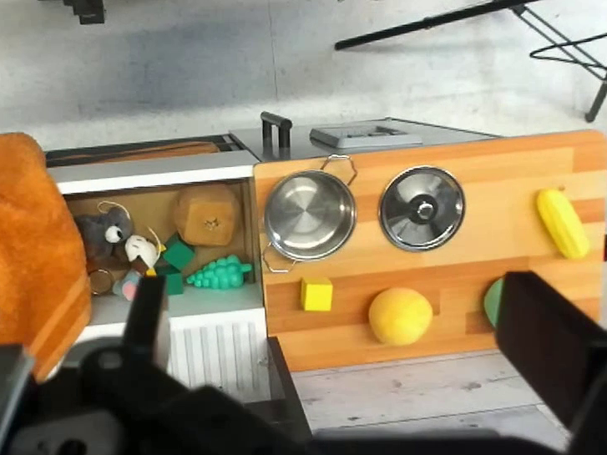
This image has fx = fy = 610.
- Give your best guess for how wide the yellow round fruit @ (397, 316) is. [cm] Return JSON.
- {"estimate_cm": 7}
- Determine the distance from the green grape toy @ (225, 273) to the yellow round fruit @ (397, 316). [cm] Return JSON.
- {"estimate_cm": 21}
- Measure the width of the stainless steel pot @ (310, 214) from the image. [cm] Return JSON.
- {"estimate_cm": 10}
